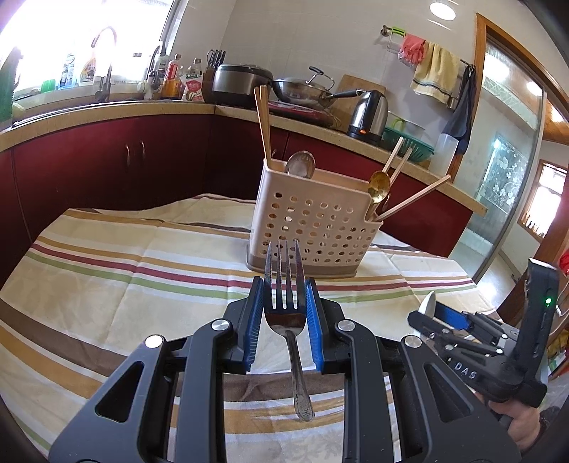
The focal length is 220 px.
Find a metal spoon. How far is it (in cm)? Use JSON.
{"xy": [301, 165], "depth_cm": 27.5}
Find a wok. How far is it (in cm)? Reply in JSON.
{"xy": [302, 91], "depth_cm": 80.2}
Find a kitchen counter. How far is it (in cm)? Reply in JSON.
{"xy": [178, 109], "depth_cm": 60.1}
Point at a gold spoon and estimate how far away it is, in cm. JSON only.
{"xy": [379, 185], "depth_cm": 30.3}
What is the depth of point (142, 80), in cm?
79.7
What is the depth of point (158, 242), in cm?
29.3
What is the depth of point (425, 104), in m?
0.879
